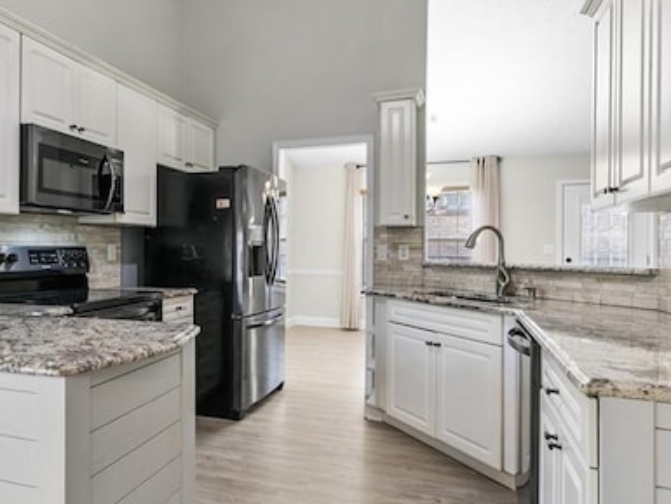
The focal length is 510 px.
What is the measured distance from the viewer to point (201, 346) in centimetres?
353

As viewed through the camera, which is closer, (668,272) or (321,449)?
(668,272)

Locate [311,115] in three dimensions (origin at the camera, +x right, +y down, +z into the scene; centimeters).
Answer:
(-24, -118, 440)

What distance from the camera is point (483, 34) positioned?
5.20 metres

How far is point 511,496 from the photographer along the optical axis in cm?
260

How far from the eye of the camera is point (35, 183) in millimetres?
2325

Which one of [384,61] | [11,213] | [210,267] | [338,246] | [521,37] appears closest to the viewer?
[11,213]

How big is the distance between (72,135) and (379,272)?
7.85 ft

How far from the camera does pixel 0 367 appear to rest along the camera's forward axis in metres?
1.17

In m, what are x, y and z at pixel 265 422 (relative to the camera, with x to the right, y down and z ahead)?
(-0.50, 1.19, 3.48)

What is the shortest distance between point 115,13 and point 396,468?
378 cm

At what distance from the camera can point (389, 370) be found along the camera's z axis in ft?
11.3

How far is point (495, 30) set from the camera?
5.13 meters

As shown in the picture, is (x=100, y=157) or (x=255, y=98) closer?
(x=100, y=157)

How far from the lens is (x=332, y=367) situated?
5.26 meters

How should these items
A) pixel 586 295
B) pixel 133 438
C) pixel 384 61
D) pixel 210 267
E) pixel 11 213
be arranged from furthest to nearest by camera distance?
pixel 384 61 → pixel 210 267 → pixel 586 295 → pixel 11 213 → pixel 133 438

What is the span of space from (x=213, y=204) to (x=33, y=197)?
4.48 feet

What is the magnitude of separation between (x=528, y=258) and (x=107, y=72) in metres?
6.93

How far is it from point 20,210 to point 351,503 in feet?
7.06

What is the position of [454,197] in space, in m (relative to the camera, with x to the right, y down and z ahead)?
(1.87, -0.89, 8.61)

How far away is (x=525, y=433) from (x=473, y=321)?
1.87 ft

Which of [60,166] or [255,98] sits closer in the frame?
[60,166]

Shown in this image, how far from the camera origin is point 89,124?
113 inches
